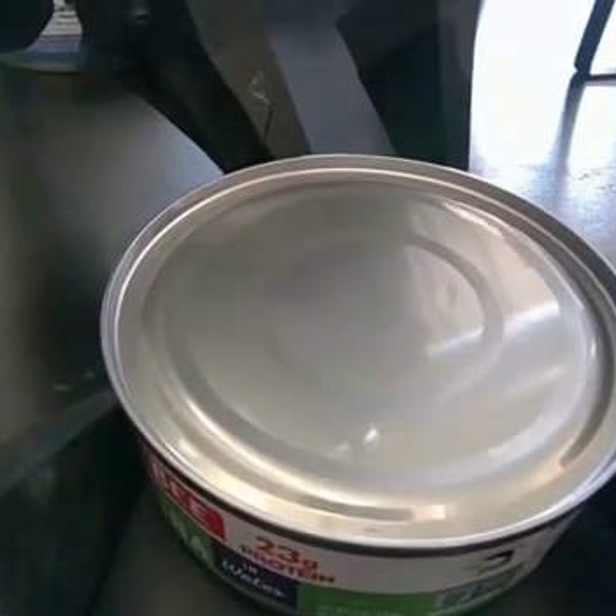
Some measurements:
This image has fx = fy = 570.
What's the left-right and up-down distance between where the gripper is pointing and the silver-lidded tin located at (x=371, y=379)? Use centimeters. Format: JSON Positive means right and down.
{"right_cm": -0.3, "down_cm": -1.8}
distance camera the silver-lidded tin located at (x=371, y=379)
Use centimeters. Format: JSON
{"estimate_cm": 8.3}
